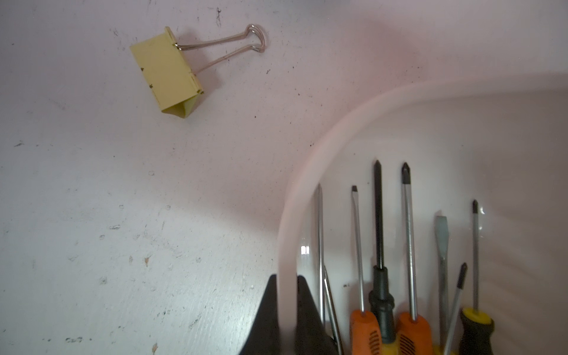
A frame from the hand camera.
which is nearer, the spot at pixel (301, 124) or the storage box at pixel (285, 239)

the storage box at pixel (285, 239)

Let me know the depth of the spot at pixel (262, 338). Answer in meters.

roughly 0.061 meters

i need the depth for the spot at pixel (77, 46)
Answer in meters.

roughly 0.164 meters

